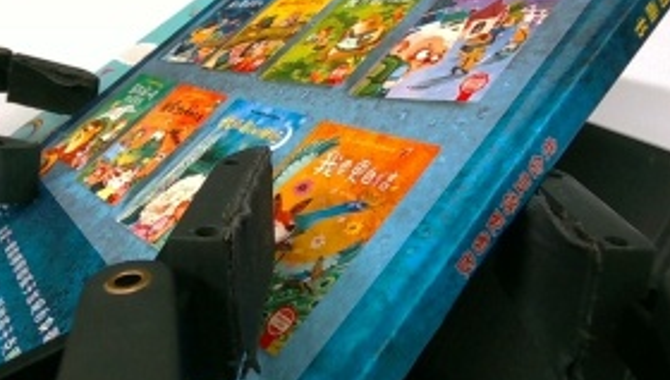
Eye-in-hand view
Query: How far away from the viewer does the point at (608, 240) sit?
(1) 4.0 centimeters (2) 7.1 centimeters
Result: 2
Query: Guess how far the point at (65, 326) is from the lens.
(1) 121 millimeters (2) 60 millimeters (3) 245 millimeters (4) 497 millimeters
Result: 1
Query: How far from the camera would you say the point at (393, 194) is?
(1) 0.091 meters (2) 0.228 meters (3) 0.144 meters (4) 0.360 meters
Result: 1
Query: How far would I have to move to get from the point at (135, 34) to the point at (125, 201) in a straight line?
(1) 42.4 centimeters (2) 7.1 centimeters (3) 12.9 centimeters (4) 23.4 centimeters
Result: 4
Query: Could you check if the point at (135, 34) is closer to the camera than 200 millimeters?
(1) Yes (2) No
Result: 2
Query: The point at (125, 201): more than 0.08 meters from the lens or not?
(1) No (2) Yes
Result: 2
